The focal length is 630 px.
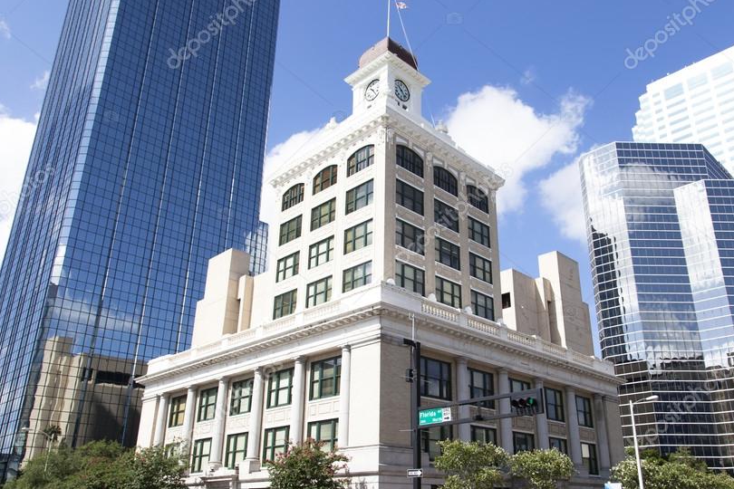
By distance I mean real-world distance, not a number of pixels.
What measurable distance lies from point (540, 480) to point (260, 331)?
2118 cm

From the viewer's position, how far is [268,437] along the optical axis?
135 ft

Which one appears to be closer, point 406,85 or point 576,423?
point 576,423

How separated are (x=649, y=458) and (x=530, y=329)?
2368cm

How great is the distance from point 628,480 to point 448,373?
17169mm

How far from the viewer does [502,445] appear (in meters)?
40.5

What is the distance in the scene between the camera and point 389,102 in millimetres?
51530

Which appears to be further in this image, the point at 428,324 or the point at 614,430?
the point at 614,430

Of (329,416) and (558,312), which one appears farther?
(558,312)

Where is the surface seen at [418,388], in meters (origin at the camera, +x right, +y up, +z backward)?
(2.32, -6.53, -27.98)

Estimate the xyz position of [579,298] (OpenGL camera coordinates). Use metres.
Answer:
(19.69, -4.98, -56.71)

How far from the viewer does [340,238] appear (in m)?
46.2

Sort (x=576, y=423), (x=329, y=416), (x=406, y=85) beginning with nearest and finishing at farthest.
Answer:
1. (x=329, y=416)
2. (x=576, y=423)
3. (x=406, y=85)

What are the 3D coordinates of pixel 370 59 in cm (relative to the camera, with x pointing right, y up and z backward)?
(32, 1645, -5612)

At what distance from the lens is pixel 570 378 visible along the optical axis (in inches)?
1889

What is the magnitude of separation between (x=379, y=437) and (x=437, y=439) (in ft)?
18.3

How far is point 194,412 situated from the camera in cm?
4805

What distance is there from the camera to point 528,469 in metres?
35.0

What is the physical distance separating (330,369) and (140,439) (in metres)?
21.6

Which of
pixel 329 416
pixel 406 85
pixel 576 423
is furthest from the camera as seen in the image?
pixel 406 85

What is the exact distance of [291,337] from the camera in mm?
41100

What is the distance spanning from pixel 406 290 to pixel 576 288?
24431 mm

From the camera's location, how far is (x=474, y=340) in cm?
4122
